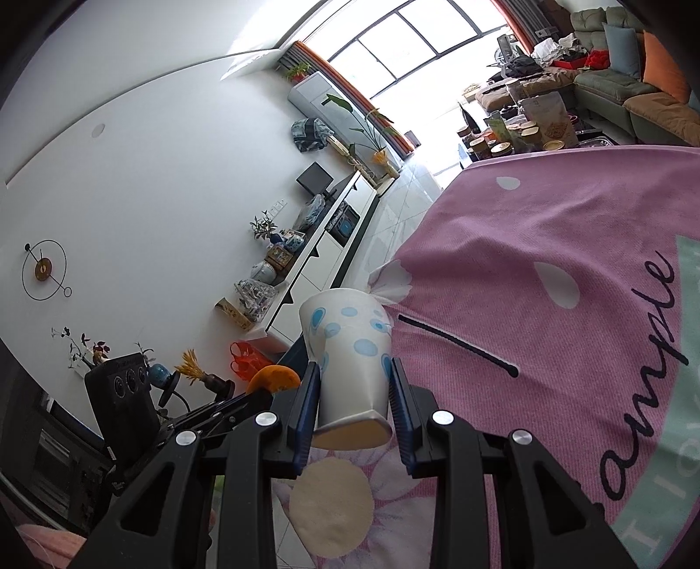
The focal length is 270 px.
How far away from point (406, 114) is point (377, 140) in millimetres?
1558

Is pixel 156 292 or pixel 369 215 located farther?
pixel 369 215

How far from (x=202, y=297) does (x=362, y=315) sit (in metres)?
1.911

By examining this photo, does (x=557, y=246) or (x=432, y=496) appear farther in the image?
(x=557, y=246)

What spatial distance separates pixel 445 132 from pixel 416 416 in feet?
12.997

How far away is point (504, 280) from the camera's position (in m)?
0.153

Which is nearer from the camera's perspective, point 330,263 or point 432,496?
point 432,496

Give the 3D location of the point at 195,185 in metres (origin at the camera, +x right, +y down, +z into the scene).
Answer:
(-1.281, -0.956, 1.775)

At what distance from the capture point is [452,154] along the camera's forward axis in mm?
2363

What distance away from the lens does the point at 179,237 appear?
64.83 inches

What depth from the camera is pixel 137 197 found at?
142.8cm

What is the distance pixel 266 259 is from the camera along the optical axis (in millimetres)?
2036

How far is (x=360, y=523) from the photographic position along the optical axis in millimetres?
119

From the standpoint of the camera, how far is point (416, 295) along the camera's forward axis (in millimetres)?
214

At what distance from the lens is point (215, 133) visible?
6.397ft

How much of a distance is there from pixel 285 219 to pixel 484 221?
2.359m

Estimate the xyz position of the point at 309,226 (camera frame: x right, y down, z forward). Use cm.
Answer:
(-38.7, -68.4, 232.8)

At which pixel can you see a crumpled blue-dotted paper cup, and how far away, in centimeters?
(350, 350), 10.9 centimeters
